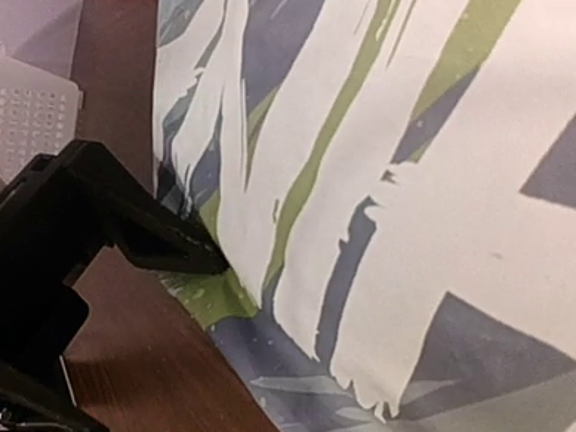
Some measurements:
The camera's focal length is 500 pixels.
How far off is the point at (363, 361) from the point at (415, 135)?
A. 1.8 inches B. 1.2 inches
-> A
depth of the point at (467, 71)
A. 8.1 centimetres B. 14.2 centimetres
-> A
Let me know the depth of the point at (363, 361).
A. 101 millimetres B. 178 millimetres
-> A
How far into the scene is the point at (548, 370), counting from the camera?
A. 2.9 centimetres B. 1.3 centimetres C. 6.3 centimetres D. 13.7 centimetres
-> C
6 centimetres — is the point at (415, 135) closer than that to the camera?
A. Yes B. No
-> B
